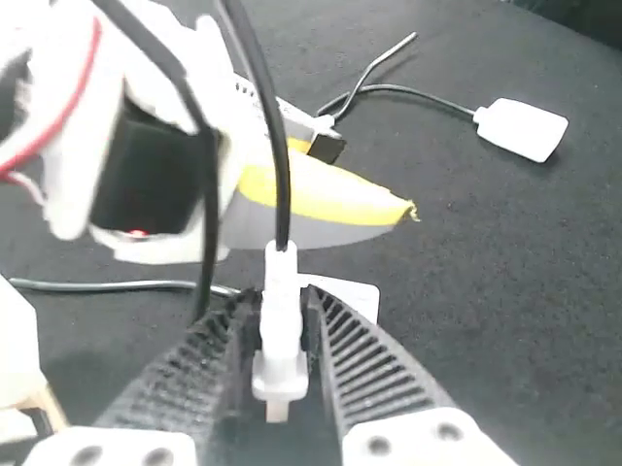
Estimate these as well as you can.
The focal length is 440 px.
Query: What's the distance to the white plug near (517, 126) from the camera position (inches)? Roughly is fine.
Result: ~11 inches.
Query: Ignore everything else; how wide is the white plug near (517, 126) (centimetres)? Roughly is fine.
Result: ~3 centimetres.
